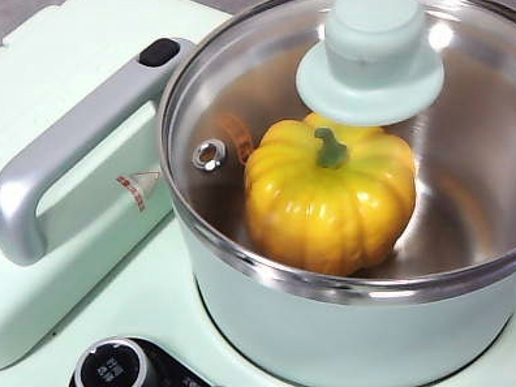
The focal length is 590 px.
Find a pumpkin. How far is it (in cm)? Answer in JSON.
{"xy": [330, 194], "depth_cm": 25.5}
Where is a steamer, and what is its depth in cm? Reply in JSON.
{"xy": [375, 310], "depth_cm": 19.1}
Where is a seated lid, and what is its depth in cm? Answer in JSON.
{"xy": [370, 51], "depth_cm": 19.0}
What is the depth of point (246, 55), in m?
0.259
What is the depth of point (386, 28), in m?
0.186
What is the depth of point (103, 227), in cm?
29.1
